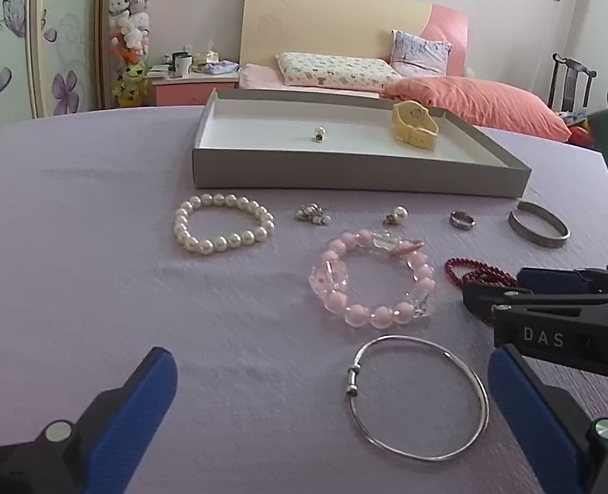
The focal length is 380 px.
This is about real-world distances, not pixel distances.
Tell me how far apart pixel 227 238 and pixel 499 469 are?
202 millimetres

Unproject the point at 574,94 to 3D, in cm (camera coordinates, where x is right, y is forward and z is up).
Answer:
(192.7, 206.2, 111.2)

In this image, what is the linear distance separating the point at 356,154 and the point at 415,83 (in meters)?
1.24

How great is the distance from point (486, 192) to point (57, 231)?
1.234 feet

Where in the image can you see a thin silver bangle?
(352, 378)

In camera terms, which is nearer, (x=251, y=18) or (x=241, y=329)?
(x=241, y=329)

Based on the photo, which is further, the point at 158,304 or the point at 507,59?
the point at 507,59

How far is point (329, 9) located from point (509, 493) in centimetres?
234.7

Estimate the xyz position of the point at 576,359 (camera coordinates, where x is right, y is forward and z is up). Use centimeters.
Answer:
(9.8, 10.8, -4.2)

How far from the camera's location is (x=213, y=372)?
6.53 inches

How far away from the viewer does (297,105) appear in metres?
0.46

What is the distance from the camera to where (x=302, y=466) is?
0.13m

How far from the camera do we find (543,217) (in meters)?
0.32

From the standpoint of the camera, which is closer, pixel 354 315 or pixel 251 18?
pixel 354 315

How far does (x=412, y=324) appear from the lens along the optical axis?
0.20 meters

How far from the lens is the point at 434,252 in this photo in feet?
0.84

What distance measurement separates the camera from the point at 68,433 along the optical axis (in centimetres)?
6.5

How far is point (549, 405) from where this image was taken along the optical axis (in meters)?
0.07
